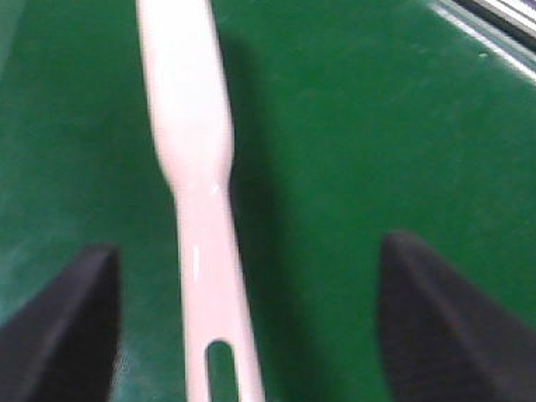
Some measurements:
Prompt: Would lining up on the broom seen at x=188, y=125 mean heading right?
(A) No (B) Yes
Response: A

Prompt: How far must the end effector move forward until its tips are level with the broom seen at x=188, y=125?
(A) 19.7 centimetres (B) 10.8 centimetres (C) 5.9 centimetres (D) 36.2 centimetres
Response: A

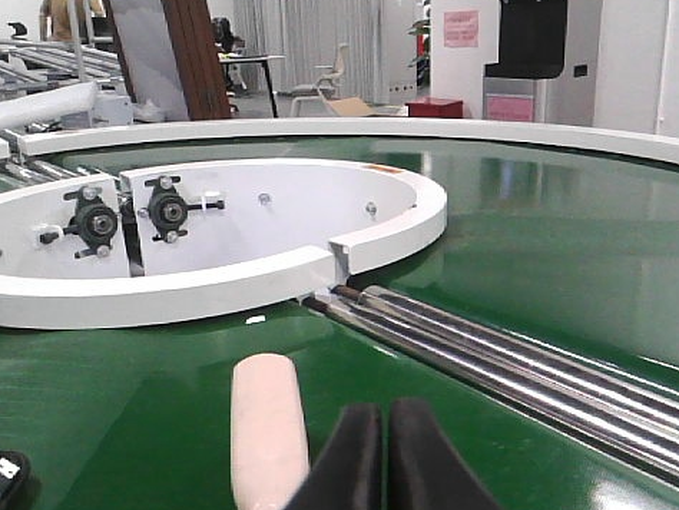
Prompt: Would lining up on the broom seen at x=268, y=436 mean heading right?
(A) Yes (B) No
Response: B

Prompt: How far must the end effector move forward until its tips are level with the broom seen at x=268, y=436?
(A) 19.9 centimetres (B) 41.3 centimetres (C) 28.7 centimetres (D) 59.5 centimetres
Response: A

